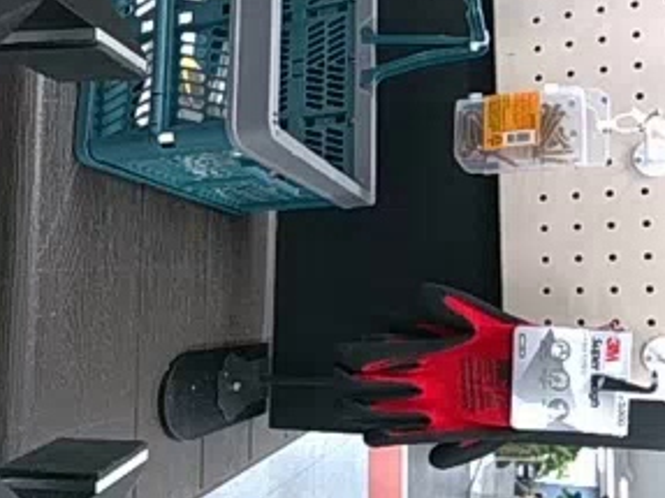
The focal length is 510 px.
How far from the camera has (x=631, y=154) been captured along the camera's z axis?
0.426 meters

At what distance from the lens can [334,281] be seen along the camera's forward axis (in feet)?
1.845

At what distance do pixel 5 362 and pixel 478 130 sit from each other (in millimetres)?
359

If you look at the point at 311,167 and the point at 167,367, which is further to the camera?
the point at 167,367

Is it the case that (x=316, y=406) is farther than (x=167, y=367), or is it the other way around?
(x=316, y=406)

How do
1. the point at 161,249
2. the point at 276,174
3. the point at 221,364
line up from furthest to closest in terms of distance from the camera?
the point at 221,364, the point at 161,249, the point at 276,174

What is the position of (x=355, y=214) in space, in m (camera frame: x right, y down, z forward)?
(0.027, -0.038, 0.560)

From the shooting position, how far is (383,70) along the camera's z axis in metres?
0.487

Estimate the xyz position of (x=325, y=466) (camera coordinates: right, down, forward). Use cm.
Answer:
(-2.6, 94.4, 217.3)

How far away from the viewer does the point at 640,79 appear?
0.427 metres

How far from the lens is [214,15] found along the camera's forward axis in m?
0.372

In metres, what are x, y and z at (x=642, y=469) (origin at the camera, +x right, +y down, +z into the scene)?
(2.109, 1.503, 3.168)

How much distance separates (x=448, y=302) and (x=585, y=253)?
6.12 inches

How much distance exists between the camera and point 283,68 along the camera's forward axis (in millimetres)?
536

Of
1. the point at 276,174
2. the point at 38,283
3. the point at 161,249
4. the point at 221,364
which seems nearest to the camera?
the point at 38,283

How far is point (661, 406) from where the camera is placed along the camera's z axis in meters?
0.408

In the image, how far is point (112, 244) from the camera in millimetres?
397

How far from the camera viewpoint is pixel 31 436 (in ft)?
1.067

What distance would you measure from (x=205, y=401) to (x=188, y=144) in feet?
0.805

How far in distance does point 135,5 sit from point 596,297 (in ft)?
1.462

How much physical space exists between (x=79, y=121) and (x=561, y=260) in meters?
0.404

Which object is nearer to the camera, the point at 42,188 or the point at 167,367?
the point at 42,188

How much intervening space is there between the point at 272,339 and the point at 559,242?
0.339 meters
